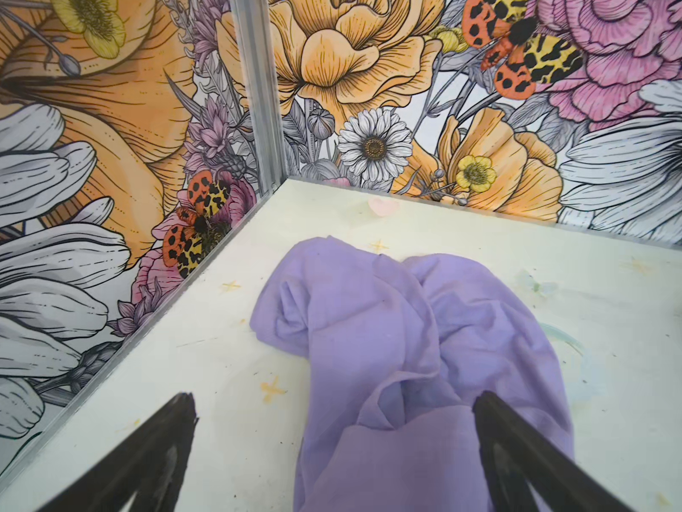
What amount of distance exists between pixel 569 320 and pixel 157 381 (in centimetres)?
42.3

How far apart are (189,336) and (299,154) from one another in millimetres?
367

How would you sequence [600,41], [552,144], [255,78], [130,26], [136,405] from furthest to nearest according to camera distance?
[255,78] → [552,144] → [600,41] → [130,26] → [136,405]

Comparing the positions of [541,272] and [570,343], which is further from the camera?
[541,272]

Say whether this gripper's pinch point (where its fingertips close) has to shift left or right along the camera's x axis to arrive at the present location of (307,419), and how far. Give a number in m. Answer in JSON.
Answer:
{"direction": "left", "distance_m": 0.026}

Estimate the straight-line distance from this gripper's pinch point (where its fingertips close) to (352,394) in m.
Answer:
0.142

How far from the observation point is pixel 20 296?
23.8 centimetres

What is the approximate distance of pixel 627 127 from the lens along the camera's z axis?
36.6 centimetres

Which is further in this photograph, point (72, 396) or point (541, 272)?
point (541, 272)

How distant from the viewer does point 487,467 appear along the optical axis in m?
0.091

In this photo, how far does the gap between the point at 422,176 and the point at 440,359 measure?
1.028 ft

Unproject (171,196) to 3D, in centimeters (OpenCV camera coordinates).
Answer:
(-21.7, -7.1, 36.3)

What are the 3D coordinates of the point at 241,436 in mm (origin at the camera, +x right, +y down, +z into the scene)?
(-81, 137, 236)

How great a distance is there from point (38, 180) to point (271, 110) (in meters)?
0.335

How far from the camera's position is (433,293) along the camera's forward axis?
1.013 feet

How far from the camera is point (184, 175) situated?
374 mm

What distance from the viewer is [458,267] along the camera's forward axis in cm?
33.0

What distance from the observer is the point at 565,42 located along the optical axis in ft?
1.106

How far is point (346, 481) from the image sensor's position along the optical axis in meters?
0.181

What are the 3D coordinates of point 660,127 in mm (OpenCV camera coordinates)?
(393, -147, 357)

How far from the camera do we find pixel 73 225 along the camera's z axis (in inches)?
10.37

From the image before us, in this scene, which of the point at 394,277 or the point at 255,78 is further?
the point at 255,78

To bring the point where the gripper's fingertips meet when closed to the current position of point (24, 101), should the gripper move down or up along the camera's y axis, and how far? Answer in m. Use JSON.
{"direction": "up", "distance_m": 0.159}

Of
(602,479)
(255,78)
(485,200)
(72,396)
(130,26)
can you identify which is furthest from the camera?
(485,200)

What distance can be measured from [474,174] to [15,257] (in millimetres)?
547

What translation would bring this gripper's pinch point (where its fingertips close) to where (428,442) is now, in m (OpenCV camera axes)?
(0.053, 0.052, 0.073)

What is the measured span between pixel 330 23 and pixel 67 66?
317 mm
